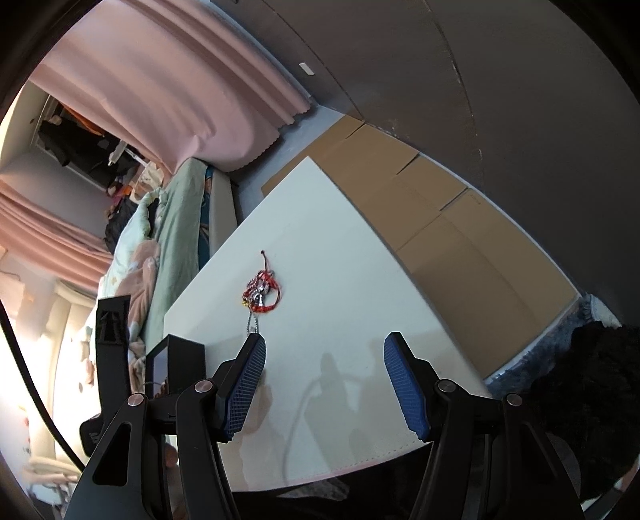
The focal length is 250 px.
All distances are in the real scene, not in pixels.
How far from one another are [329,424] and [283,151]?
157.7 cm

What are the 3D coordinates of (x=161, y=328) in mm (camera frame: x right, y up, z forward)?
(-359, -117, 449)

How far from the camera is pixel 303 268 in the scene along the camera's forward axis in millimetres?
244

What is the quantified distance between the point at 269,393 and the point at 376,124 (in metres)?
1.098

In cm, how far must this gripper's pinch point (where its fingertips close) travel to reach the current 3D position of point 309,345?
8.0

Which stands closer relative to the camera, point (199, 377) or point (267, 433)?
point (267, 433)

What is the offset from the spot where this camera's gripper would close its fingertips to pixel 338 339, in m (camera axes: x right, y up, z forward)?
(0.010, -0.014, 0.060)

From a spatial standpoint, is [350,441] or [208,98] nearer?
[350,441]

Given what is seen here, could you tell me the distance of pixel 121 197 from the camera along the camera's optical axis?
166.6 cm

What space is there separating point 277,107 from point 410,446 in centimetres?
170.8

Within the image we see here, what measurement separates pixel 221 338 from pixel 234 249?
13.4cm

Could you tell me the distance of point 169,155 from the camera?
1215 millimetres

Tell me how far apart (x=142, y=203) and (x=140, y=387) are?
2.796ft

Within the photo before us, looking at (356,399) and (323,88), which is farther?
(323,88)

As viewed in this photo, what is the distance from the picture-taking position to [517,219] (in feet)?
1.566

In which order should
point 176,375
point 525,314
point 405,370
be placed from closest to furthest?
1. point 405,370
2. point 176,375
3. point 525,314

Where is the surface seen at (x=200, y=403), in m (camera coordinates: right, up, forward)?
(-0.040, -0.042, 0.065)

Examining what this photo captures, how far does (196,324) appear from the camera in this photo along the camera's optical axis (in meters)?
0.342

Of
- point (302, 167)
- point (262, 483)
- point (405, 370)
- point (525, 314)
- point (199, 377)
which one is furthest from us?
point (525, 314)

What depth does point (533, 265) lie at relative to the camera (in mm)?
435

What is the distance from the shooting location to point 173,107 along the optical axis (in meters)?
1.016

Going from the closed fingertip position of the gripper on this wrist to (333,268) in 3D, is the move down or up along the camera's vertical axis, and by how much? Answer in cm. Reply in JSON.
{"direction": "up", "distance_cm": 4.2}

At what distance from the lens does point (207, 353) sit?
29.8cm

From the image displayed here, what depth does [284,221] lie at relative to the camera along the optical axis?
0.975ft

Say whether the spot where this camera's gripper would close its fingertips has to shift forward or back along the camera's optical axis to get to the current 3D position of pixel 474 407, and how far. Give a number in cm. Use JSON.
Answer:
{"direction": "back", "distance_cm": 6.8}

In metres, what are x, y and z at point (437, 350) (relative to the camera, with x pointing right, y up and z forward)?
(0.072, -0.047, 0.139)

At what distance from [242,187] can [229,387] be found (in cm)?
166.1
